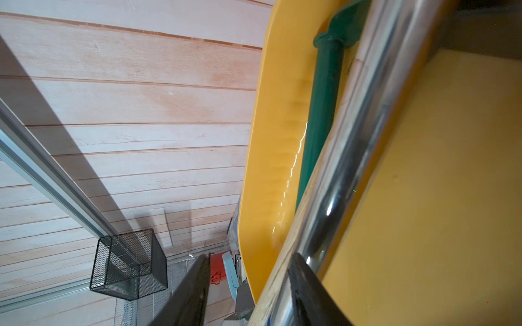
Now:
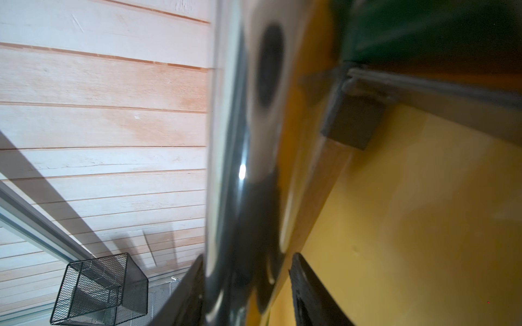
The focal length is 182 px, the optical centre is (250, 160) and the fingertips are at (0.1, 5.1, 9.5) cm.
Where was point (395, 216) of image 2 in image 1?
[434, 140]
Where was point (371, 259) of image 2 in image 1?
[411, 180]
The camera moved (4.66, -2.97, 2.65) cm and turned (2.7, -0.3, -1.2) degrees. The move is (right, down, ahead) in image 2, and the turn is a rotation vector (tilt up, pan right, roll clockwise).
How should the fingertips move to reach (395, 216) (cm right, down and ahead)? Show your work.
Match in image 1: (434, 140)
Lens distortion: small, but non-square pixels can throw off triangulation
Estimated depth ≈ 8.7 cm
Right of the camera ≈ 6.9 cm
Down from the camera ≈ 2.5 cm
Offset = (right, down, depth) - fingertips = (6.9, 2.5, 8.7) - (0.1, 5.1, 9.5) = (6.8, -2.6, -0.8) cm
Between the fingers? no
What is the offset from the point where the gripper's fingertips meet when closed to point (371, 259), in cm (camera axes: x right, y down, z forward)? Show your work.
Match in image 1: (411, 180)
Lens distortion: small, but non-square pixels can throw off triangulation
Estimated depth ≈ 10.0 cm
Right of the camera ≈ 6.7 cm
Down from the camera ≈ 5.1 cm
Offset = (right, down, depth) - fingertips = (6.7, 5.1, 10.0) - (0.1, 5.1, 9.5) = (6.6, 0.0, 0.5) cm
Between the fingers? no
